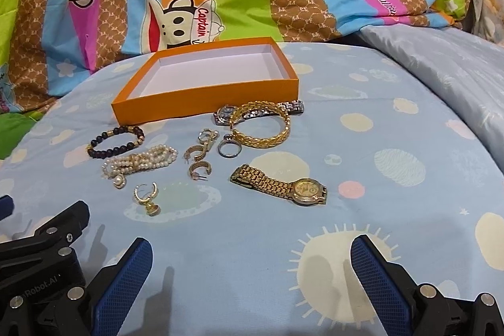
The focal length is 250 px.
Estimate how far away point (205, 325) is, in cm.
11.1
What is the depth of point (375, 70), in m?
0.336
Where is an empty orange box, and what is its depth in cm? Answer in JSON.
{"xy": [207, 102], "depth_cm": 24.5}
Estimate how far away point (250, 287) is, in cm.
12.6
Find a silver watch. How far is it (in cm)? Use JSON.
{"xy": [225, 113], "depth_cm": 24.2}
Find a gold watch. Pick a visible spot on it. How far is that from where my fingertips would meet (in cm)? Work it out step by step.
Where the fingertips would meet: pixel (254, 240), depth ≈ 12.9 cm
Gold watch: pixel (281, 185), depth ≈ 17.5 cm
Forward = object depth - fingertip depth = 17.5 - 12.9 = 4.6 cm
Right of the fingertips ≈ 1.9 cm
Down from the fingertips ≈ -2.7 cm
Total distance = √(forward² + right² + down²) = √(4.6² + 1.9² + (-2.7)²) = 5.7 cm
